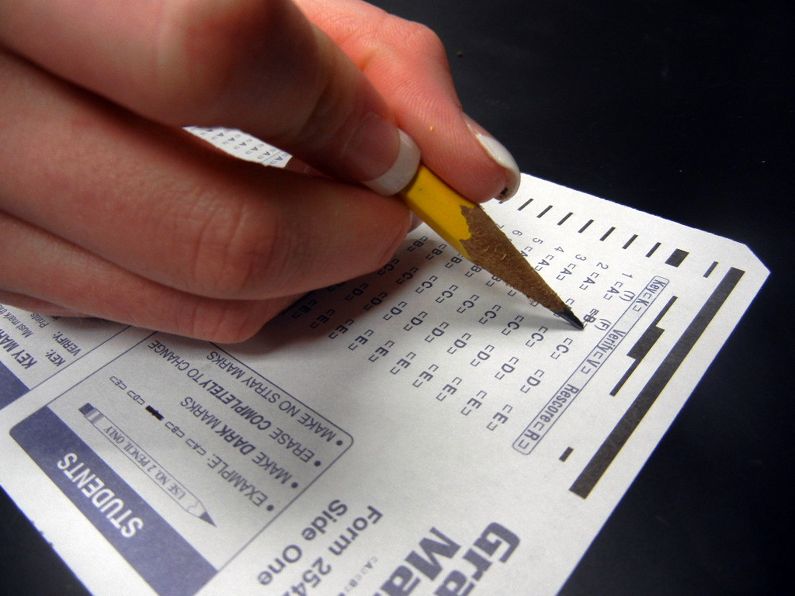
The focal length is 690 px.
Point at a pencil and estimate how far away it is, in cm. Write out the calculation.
Position in the image: (478, 238)
Endpoints: (411, 181), (584, 327)
Size in the image = √((584 - 411)² + (327 - 181)²) = 226 px
Physical size ≈ 3.2 cm
Distance from the camera = focal length · physical size / size in the image = 690 · 3.2 / 226 = 9.8 cm
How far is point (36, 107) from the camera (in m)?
0.079
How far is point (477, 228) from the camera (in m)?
0.097
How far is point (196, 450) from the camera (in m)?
0.091
